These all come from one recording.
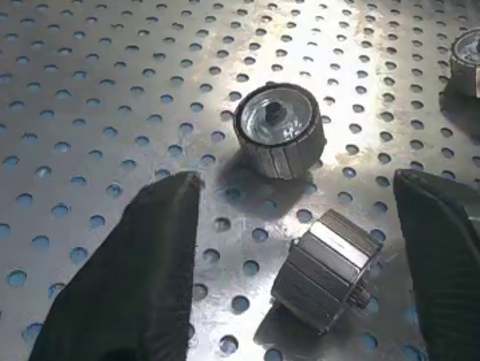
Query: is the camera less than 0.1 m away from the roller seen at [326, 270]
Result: No.
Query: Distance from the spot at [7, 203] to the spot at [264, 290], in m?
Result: It's about 0.101 m.
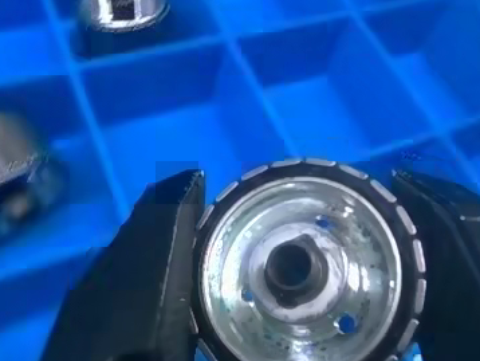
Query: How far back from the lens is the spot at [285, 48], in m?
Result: I'd say 0.189 m.
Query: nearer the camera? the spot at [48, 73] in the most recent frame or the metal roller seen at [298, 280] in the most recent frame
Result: Closer: the metal roller seen at [298, 280] in the most recent frame
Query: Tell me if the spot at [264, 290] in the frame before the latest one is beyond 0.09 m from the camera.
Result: Yes.
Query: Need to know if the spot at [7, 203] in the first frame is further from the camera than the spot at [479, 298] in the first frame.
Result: Yes.
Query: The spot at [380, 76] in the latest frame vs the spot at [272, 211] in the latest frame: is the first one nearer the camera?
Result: No.
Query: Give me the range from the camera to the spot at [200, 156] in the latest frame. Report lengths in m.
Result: I'd estimate 0.179 m.
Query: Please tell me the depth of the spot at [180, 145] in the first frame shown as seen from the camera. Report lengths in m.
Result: Approximately 0.226 m.
